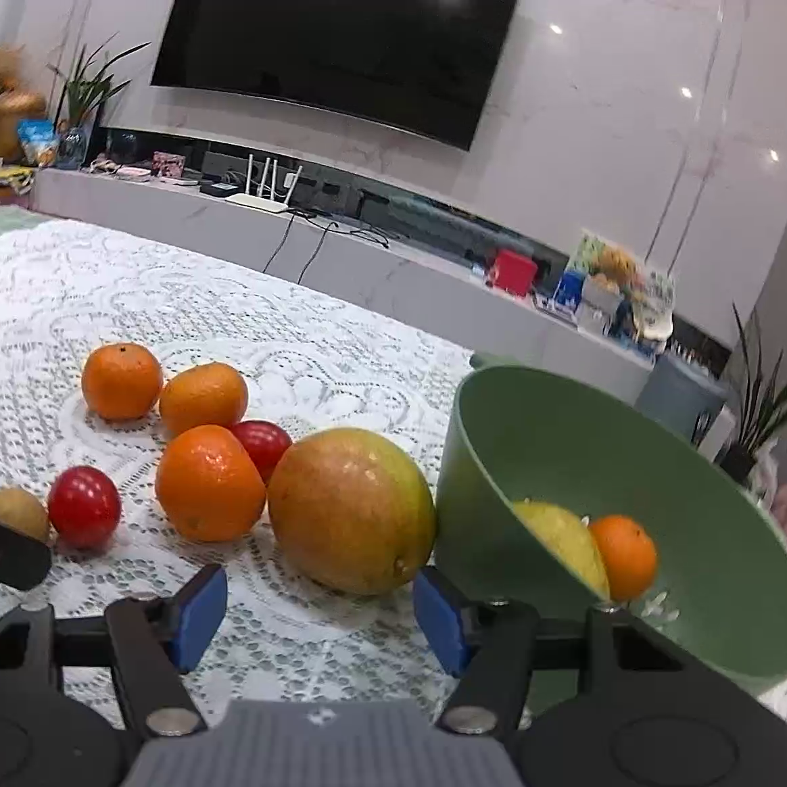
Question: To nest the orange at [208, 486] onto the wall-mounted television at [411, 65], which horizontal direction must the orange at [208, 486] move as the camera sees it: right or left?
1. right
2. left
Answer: 1

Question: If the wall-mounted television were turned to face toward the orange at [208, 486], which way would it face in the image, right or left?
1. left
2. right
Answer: 1

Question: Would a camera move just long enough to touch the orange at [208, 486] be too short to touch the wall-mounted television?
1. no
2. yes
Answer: 2

